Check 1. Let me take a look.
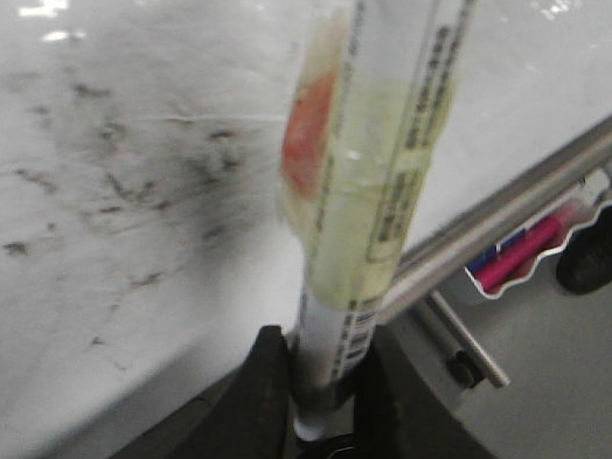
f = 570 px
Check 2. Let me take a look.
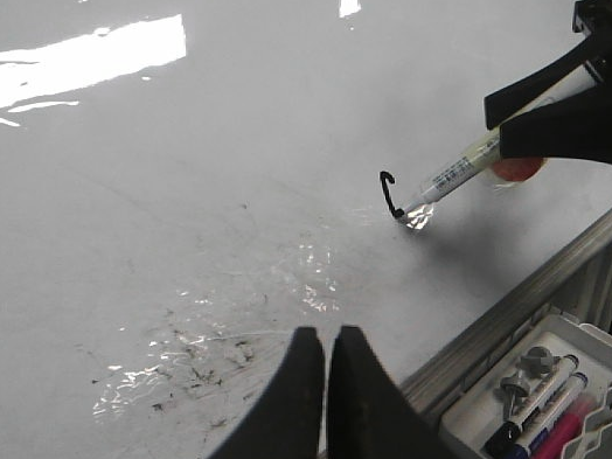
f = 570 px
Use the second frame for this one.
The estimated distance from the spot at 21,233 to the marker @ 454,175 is 8.4 inches.
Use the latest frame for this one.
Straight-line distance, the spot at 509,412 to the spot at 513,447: 1.5 inches.
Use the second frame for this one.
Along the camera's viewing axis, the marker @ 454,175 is 12.4 inches out.
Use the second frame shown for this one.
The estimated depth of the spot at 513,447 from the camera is 18.0 inches.
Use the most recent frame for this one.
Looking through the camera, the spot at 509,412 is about 19.3 inches away.
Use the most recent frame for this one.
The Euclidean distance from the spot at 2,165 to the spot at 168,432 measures 5.1 inches.
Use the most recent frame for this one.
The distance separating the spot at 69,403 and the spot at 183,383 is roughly 1.8 inches.
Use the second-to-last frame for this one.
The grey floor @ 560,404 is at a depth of 46.7 inches.
